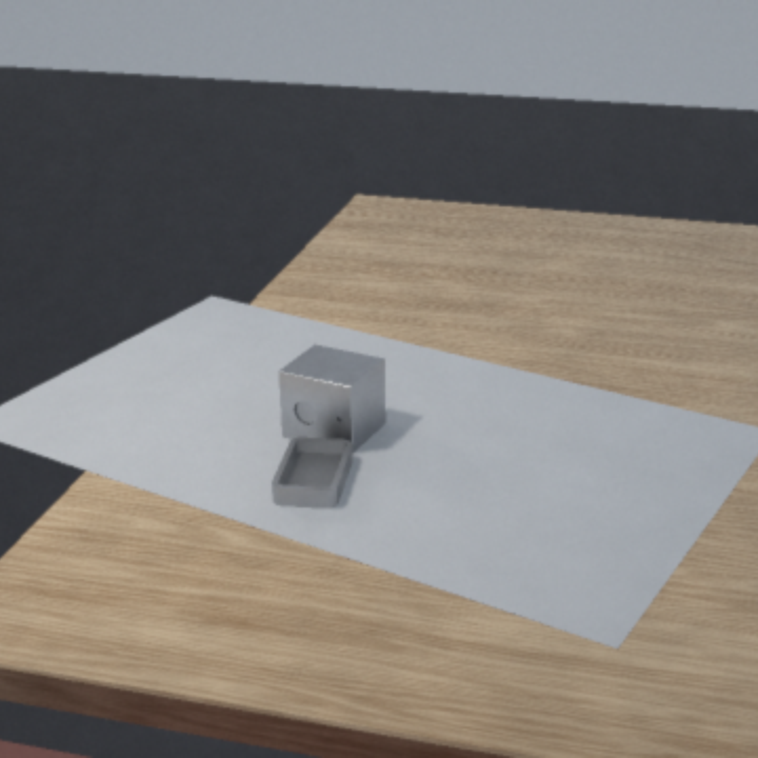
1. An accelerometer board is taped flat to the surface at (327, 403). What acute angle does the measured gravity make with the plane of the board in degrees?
1°
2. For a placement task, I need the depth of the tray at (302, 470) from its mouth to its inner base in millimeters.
11 mm
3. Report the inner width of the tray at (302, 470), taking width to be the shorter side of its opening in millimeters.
41 mm
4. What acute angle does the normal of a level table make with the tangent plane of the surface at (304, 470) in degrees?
89°
